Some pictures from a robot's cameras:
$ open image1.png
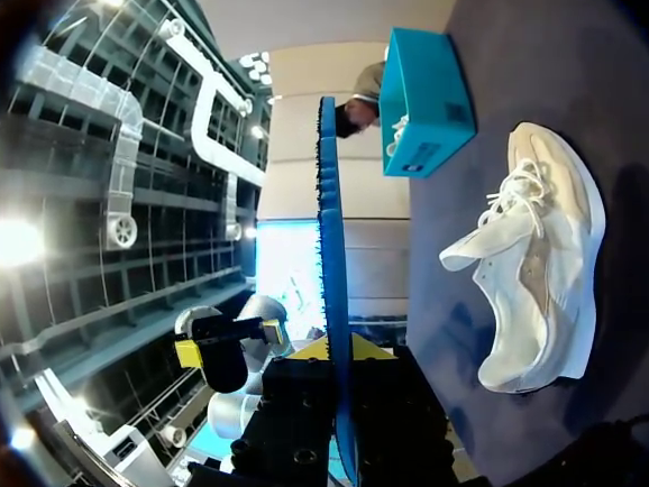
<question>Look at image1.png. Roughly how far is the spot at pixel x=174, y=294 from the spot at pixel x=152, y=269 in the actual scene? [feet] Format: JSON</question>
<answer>{"estimate_ft": 3.3}</answer>
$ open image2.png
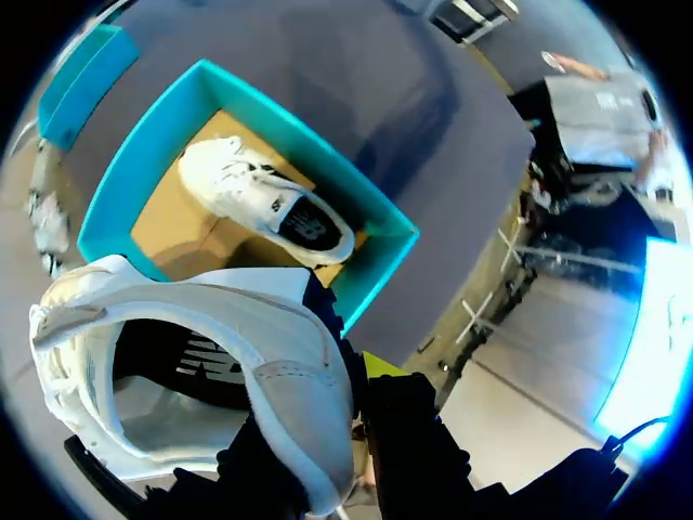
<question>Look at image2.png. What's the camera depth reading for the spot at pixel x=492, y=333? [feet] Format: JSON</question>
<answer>{"estimate_ft": 4.6}</answer>
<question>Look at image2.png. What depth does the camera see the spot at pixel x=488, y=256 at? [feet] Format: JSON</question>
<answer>{"estimate_ft": 4.7}</answer>
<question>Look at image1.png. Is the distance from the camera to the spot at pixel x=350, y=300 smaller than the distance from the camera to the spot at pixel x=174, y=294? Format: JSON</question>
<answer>{"estimate": true}</answer>
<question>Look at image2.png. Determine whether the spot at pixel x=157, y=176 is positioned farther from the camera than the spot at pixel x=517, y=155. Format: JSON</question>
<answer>{"estimate": false}</answer>
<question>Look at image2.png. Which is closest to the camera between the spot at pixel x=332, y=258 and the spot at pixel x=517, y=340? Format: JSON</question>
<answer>{"estimate": "spot at pixel x=332, y=258"}</answer>
